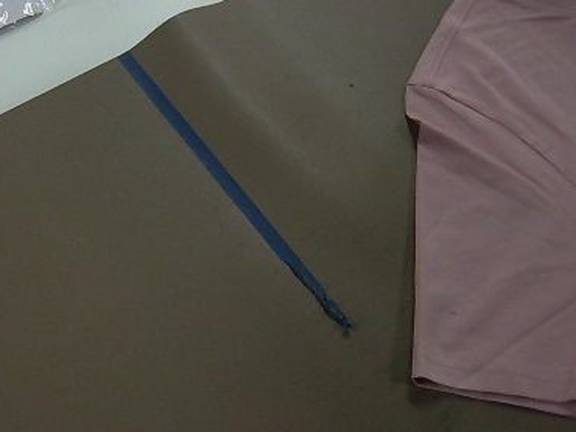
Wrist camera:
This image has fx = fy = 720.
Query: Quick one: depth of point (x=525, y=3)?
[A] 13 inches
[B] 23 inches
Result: B
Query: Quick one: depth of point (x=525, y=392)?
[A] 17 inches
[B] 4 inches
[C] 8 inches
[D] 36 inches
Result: A
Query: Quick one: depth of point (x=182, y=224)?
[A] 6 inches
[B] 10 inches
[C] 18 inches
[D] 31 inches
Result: C
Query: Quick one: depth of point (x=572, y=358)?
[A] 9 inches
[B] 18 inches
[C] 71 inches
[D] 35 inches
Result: B
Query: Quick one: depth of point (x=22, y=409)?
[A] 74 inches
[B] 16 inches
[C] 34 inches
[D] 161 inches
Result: B
